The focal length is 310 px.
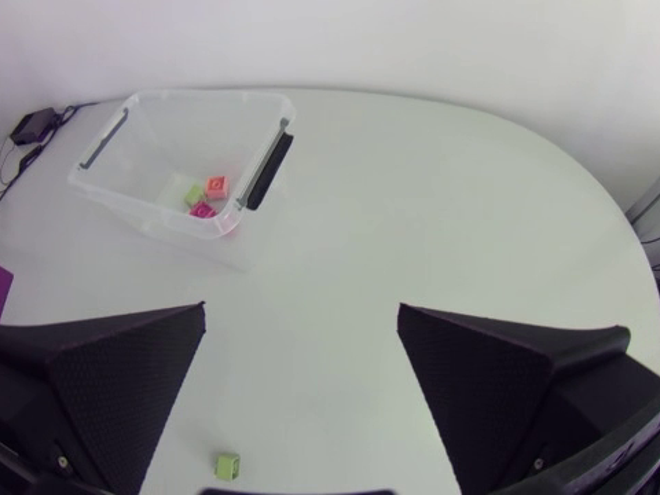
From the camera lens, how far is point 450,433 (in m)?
0.071

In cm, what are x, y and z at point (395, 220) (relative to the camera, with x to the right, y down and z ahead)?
(9.8, -3.9, 46.1)

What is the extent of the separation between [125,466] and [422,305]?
1.291 ft

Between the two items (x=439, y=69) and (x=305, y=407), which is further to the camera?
(x=439, y=69)

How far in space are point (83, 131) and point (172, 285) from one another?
627mm

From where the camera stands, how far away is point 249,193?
0.290 meters

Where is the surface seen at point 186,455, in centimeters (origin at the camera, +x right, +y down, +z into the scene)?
(-18.1, 28.0, 31.3)

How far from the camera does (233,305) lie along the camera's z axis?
0.411 metres

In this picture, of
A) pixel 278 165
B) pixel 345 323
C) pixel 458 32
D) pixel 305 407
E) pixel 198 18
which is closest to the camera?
pixel 278 165

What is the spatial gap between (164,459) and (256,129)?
47.0cm

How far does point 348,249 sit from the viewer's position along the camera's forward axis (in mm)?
443

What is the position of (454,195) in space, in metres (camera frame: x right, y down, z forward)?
(0.204, -0.082, 0.477)

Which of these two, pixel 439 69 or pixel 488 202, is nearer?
pixel 488 202

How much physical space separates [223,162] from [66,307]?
393mm

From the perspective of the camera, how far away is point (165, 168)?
19.40 inches

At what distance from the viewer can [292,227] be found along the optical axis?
462 mm

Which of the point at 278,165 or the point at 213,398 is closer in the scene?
the point at 278,165

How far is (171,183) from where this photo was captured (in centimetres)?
51.1

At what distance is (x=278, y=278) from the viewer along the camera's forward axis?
0.427 m

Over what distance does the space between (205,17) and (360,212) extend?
0.506 m

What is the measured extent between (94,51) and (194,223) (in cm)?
73.8

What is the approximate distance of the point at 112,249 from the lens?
1.498ft

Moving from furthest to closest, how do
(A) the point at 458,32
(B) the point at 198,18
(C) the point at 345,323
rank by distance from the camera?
(B) the point at 198,18, (A) the point at 458,32, (C) the point at 345,323
